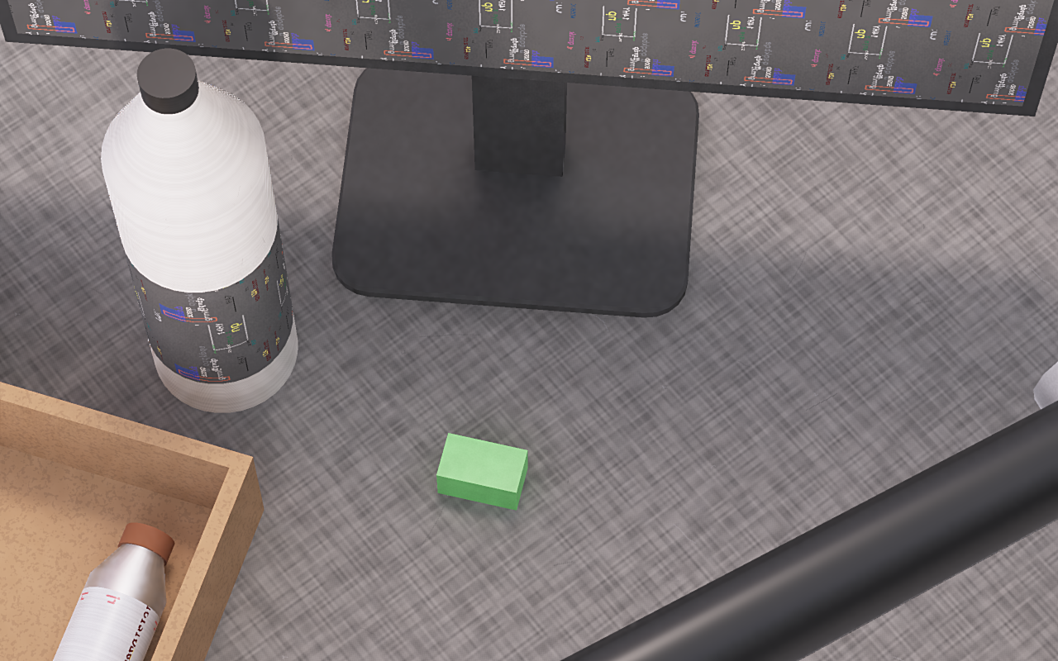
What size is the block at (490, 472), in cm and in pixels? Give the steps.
Real span ≈ 5.1 cm
Edges: (440, 462), (524, 480)
Apparent span = √((524 − 440)² + (480 − 462)²) = 86 px
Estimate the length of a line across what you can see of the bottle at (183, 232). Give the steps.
Real span ≈ 8.5 cm
Edges: (123, 242), (277, 217)
Apparent span = √((277 − 123)² + (242 − 217)²) = 156 px
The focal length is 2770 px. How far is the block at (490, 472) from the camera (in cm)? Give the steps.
Depth = focal length × real span ÷ apparent span = 2770 × 5.1 ÷ 86 = 164.3 cm
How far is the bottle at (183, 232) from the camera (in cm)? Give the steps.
Depth = focal length × real span ÷ apparent span = 2770 × 8.5 ÷ 156 = 150.9 cm
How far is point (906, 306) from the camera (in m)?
1.703
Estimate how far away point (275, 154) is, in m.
1.753
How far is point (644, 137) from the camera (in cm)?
174.7
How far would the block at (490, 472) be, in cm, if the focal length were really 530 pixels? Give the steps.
Depth = focal length × real span ÷ apparent span = 530 × 5.1 ÷ 86 = 31.4 cm
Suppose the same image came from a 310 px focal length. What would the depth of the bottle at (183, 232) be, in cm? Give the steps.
Depth = focal length × real span ÷ apparent span = 310 × 8.5 ÷ 156 = 16.9 cm
